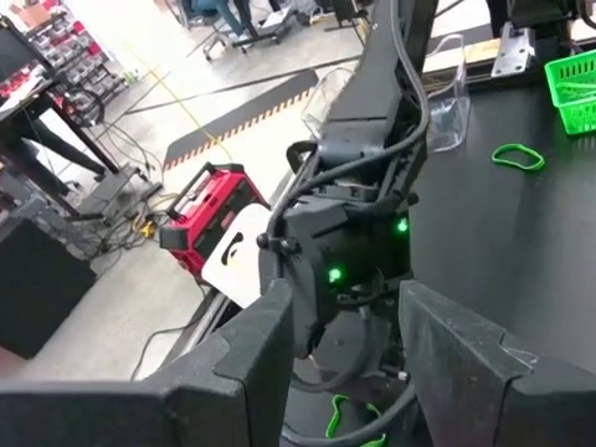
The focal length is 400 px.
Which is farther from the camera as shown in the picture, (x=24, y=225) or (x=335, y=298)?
(x=24, y=225)

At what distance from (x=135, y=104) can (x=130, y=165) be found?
2.085m

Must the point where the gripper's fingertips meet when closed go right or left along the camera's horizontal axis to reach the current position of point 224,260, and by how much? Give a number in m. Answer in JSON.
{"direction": "left", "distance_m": 0.115}

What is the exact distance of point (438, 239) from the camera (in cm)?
49.4

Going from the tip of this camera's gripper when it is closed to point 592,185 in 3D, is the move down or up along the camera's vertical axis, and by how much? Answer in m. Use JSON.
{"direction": "up", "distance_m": 0.063}

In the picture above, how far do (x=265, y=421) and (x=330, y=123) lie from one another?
0.269 m

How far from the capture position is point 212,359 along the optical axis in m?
0.065

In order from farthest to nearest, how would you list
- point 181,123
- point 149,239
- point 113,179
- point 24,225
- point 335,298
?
point 181,123
point 113,179
point 149,239
point 24,225
point 335,298

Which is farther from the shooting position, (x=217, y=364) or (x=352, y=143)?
(x=352, y=143)

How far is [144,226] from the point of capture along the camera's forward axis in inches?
109.30

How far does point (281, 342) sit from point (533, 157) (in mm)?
541

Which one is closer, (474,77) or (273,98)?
(474,77)

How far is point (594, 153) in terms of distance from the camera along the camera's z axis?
0.472 meters

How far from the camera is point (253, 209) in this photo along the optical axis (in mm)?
588

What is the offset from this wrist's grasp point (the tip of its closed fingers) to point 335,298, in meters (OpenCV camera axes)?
(0.011, 0.029, 0.152)

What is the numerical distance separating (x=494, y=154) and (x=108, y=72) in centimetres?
625.7

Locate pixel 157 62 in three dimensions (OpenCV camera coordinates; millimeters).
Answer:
(-1946, -2224, 5620)

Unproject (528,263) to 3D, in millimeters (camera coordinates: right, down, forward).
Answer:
(244, 43, 415)

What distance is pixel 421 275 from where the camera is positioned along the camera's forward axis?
1.540 ft

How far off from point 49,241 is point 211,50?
146.42 inches

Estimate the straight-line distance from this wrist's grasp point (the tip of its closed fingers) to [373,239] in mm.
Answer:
181

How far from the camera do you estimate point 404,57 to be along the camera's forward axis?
0.292 metres

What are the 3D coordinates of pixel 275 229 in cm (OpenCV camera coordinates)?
(-1.5, 0.4, 26.9)

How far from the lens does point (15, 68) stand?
267.6 centimetres

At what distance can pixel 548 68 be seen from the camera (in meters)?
0.534

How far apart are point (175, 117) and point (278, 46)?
4.281 ft

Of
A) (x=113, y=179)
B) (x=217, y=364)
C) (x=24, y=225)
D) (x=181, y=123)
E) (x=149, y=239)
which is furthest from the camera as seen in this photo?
(x=181, y=123)
